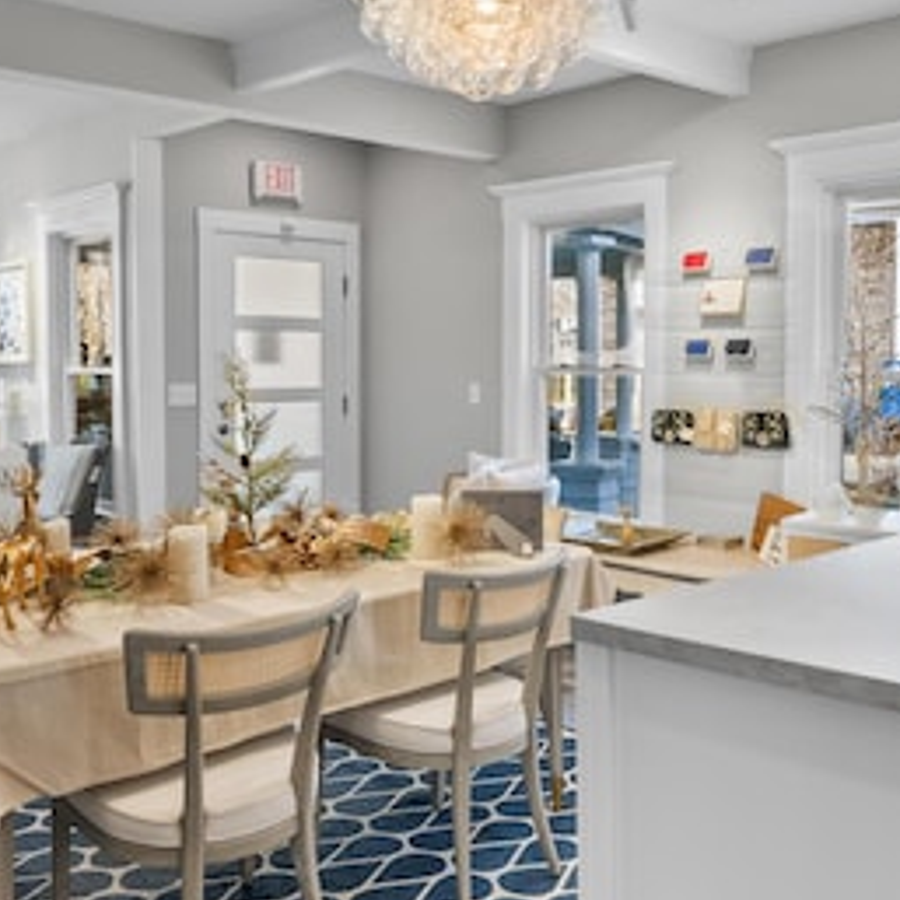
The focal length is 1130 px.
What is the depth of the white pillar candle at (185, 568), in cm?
266.4
